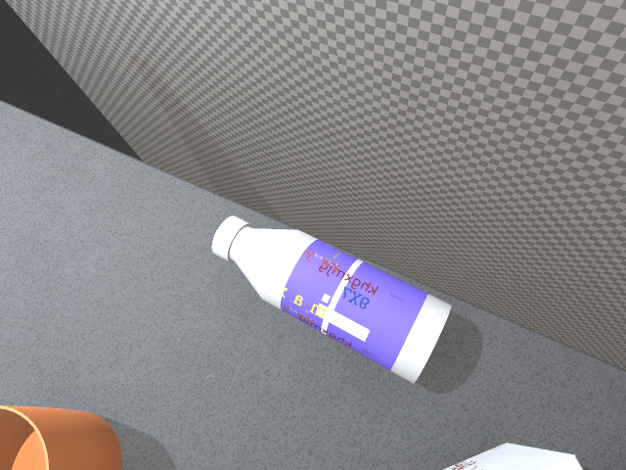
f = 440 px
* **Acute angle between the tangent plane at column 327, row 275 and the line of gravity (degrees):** 86 deg
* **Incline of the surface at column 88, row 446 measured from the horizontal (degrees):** 89 deg
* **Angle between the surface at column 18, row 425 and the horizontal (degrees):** 88 deg
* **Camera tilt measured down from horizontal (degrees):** 67 deg
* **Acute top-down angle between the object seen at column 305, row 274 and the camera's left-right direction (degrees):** 30 deg
